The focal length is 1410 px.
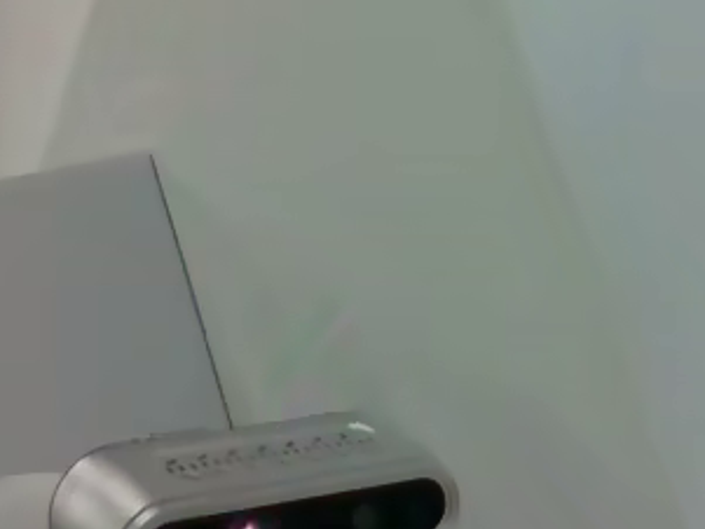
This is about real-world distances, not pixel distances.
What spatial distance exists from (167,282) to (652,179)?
102.6 centimetres

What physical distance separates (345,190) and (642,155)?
0.436m

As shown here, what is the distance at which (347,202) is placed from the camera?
1.215m

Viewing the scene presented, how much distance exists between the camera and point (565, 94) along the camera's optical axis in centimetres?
88.3

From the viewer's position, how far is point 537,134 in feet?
3.019

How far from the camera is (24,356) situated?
176.7cm

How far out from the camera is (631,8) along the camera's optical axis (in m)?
0.804

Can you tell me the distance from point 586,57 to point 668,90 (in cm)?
8.4

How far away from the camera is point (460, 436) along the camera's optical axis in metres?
1.097

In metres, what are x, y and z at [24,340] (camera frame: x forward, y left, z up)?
(1.772, 0.389, -0.091)

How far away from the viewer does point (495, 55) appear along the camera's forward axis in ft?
3.123

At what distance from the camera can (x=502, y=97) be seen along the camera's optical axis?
954 millimetres

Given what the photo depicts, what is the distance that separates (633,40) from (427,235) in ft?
1.050

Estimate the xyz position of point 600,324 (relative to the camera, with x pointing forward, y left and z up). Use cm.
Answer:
(88.4, -15.6, -3.8)

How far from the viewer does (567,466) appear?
95.2 cm

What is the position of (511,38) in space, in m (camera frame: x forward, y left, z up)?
(0.929, -0.104, 0.149)

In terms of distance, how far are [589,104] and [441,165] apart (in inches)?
8.12

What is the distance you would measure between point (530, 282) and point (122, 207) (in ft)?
3.047
